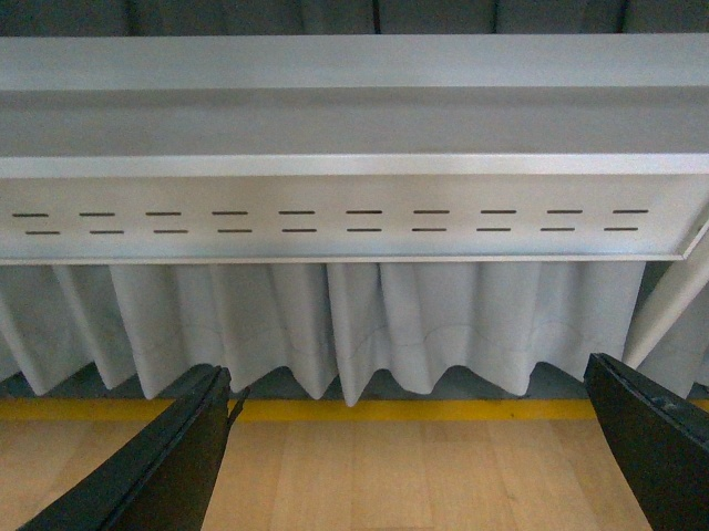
Which is more close to camera, point 19,401 or point 500,276?

Point 500,276

Report the depth value at point 577,499.

68.0 cm

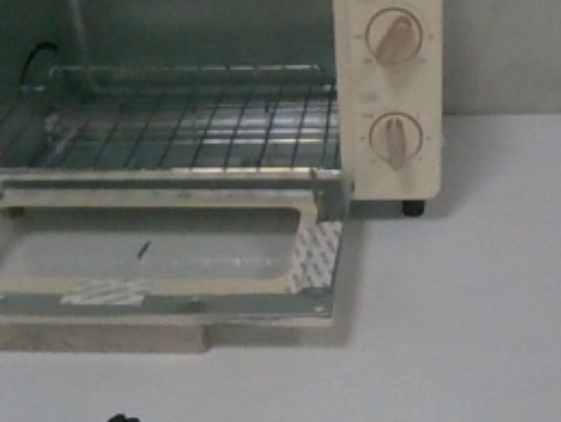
Report the depth value at point 466,81.

76.8 cm

